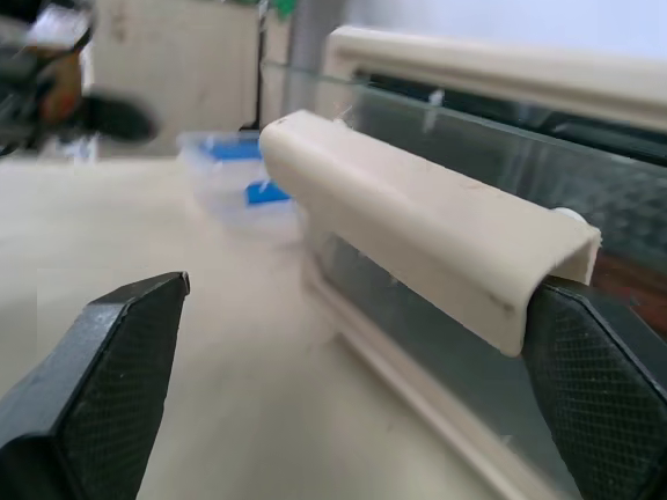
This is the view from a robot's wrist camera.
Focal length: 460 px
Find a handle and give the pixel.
(426, 233)

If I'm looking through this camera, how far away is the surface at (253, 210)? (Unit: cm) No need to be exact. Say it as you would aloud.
Forty-seven centimetres.

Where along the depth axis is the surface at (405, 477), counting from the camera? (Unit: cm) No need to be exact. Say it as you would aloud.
Twenty-two centimetres.

